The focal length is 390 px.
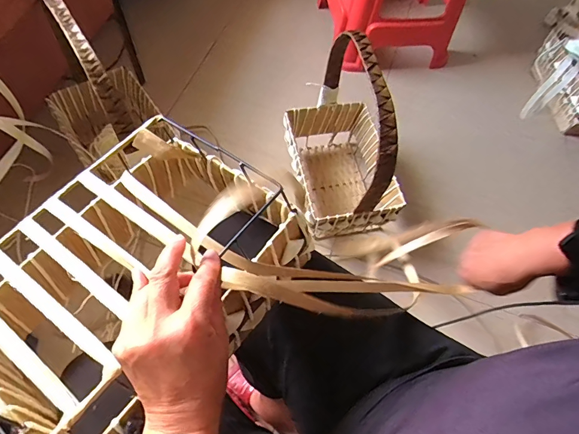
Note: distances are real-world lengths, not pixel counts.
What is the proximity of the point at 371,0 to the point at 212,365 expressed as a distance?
1.214m

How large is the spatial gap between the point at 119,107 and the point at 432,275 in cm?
85.3

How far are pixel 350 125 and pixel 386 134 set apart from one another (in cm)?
47.0

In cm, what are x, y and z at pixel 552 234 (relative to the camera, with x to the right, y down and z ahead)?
(29.3, 2.0, 43.9)

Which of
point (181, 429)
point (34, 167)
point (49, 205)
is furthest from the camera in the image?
point (34, 167)

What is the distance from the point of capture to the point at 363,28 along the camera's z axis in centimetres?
124.0

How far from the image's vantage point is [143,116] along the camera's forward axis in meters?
1.129

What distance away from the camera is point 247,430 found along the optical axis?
1.547ft

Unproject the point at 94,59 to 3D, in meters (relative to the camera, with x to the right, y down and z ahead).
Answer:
(-0.366, -0.295, 0.718)

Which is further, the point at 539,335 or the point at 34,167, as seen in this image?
the point at 34,167

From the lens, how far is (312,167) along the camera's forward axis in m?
1.138

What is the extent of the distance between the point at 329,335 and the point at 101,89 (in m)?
0.614

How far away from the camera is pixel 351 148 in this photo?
119.8cm

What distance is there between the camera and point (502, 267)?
0.482 metres

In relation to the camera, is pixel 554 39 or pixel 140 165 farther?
pixel 554 39

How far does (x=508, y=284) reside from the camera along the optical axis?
47.8cm

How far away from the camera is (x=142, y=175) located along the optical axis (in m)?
0.477

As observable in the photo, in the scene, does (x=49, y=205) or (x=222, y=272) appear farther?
(x=49, y=205)

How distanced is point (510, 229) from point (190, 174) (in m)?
1.779

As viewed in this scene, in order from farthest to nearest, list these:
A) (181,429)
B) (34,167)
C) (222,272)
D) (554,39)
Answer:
(554,39), (34,167), (222,272), (181,429)

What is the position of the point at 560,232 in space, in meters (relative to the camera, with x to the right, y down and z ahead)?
(0.296, 0.017, 0.431)

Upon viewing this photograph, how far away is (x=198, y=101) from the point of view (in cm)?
122.1

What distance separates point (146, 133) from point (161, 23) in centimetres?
132.7
